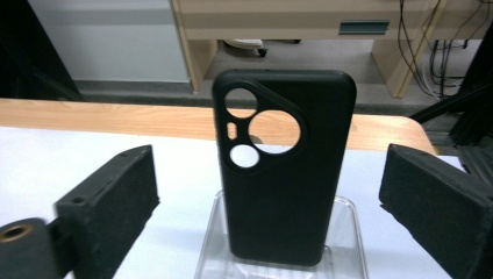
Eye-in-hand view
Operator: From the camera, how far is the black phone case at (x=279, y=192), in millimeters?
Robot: It's 167mm away.
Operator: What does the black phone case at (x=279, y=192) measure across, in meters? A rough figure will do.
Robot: That'd be about 0.07m.
